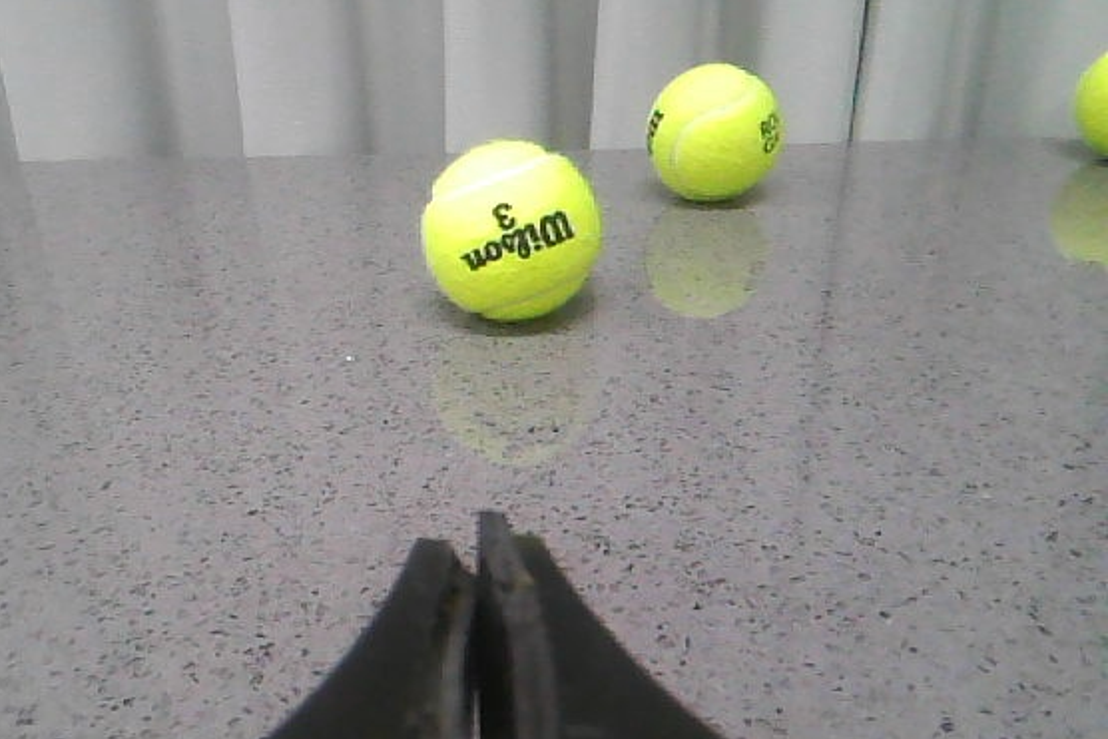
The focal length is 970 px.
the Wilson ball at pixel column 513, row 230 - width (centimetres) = 6.8
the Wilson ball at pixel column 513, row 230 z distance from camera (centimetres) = 35.9
